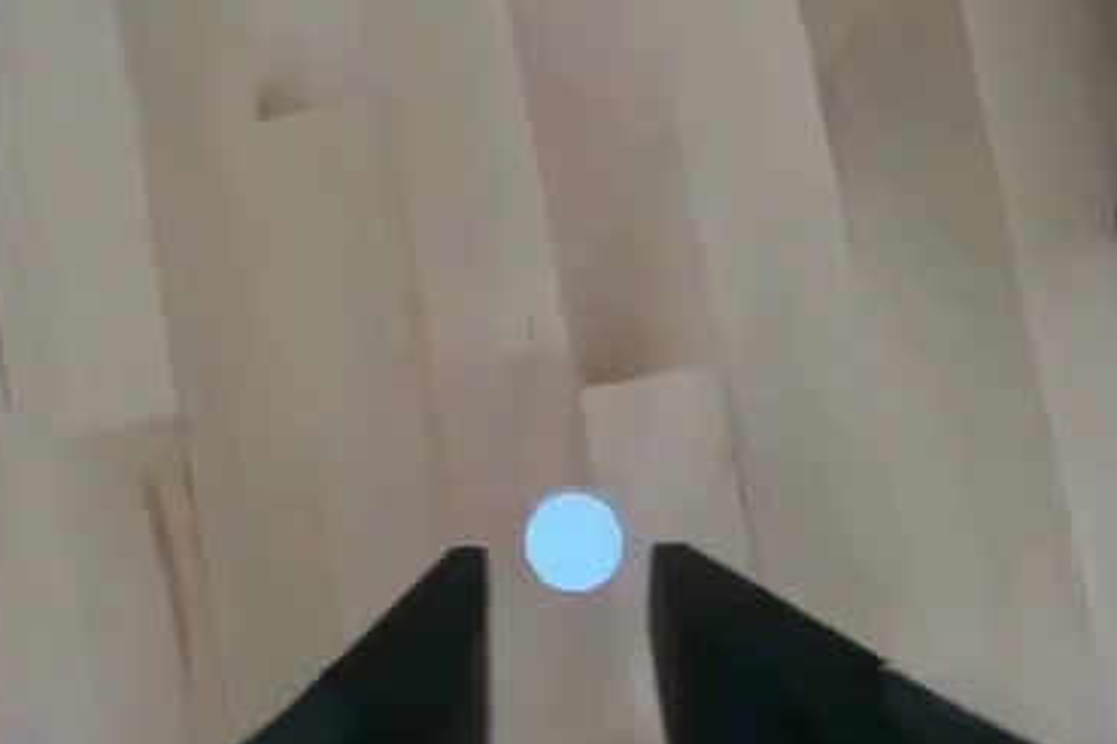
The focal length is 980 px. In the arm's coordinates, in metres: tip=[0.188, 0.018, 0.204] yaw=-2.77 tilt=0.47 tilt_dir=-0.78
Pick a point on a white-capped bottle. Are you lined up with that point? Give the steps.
White-capped bottle: at (575, 539)
Where the gripper would land: (650, 521)
Gap right in the picture ≈ -0.017 m
Gap up in the picture ≈ -0.003 m
Picture right, in the arm's axes = (cos(yaw), sin(yaw)) = (cos(-2.77), sin(-2.77)) = (-0.932, -0.363)
Picture up, in the arm's axes = (-sin(yaw), cos(yaw)) = (0.363, -0.932)
Move = gap right × picture right + gap up × picture up = -0.017 × (-0.932, -0.363) + (-0.003) × (0.363, -0.932) = (0.015, 0.009) m
Target = tip + move = (0.188, 0.018) + (0.015, 0.009) = (0.203, 0.027) m
Distance to move = √(0.015² + 0.009²) = 0.017 m
Lined up (within 0.02 m)? 0.017 < 0.02, so yes
